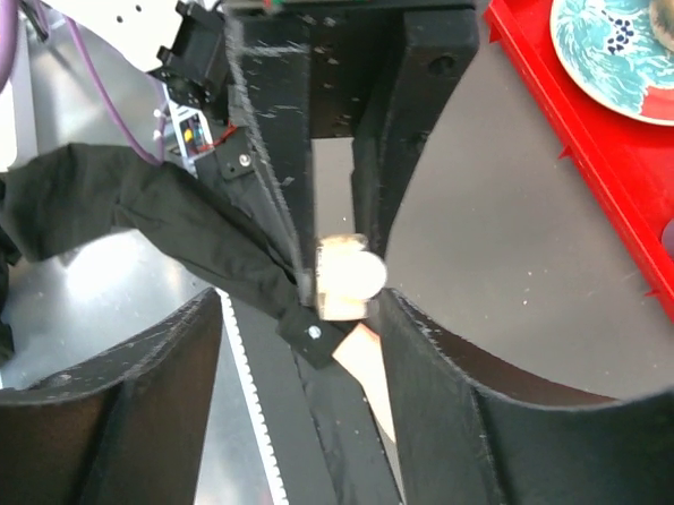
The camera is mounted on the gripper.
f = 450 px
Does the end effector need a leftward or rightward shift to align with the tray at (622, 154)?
Right.
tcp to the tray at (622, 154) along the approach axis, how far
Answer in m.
Around 0.247 m.
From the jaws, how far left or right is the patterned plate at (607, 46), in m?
0.291 m right.
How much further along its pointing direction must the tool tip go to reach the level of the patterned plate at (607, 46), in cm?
Around 33.1 cm.
